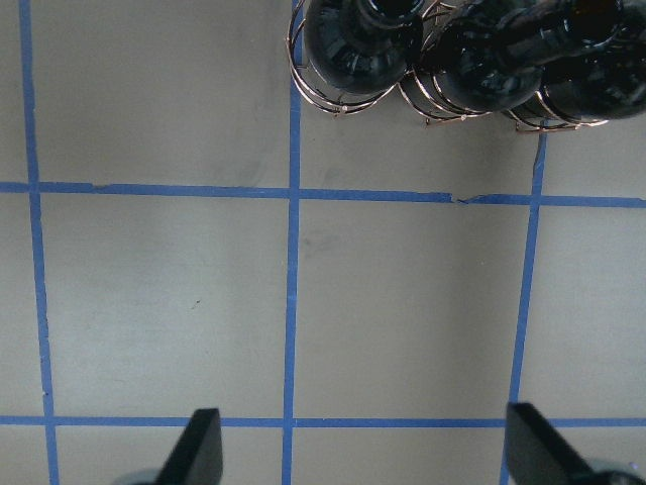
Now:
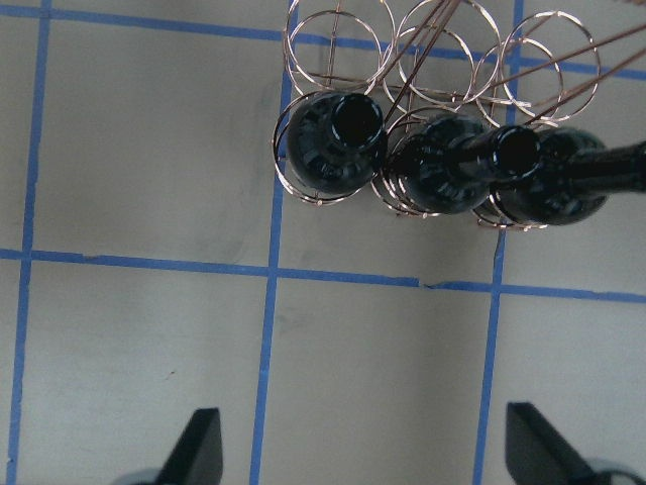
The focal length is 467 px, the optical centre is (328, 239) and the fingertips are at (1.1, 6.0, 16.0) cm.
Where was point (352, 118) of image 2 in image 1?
out of view
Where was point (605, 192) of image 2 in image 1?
out of view
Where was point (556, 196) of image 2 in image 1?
[620, 83]
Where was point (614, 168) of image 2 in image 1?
out of view
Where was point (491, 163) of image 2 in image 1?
[560, 32]
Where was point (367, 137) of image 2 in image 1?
[411, 2]
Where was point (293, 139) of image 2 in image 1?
[312, 33]
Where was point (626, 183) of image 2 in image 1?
out of view
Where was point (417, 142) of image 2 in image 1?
[456, 28]
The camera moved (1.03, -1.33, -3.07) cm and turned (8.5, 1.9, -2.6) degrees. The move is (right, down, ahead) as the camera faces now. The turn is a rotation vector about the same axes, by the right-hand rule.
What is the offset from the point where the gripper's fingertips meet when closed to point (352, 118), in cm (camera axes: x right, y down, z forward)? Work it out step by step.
Same point in image 1: out of view, so can't triangulate
Depth by eye ≈ 23.2 cm
Right of the camera = (x − centre x) × depth ÷ focal length = (352 − 328) × 23.2 ÷ 467 = 1.2 cm
Down from the camera = (y − centre y) × depth ÷ focal length = (118 − 239) × 23.2 ÷ 467 = -6.0 cm
Offset = (right, down, depth) − fingertips = (1.2, -6.0, 23.2) − (1.1, 6.0, 16.0) = (0.1, -12.0, 7.2) cm
If I closed now, would that point be between the fingertips? no
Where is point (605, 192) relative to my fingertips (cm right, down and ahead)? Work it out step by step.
Same point in image 1: out of view, so can't triangulate
Depth by eye ≈ 27.9 cm
Right of the camera = (x − centre x) × depth ÷ focal length = (605 − 328) × 27.9 ÷ 467 = 16.5 cm
Down from the camera = (y − centre y) × depth ÷ focal length = (192 − 239) × 27.9 ÷ 467 = -2.8 cm
Offset = (right, down, depth) − fingertips = (16.5, -2.8, 27.9) − (1.1, 6.0, 16.0) = (15.4, -8.8, 11.9) cm
If I closed now, would that point be between the fingertips? no
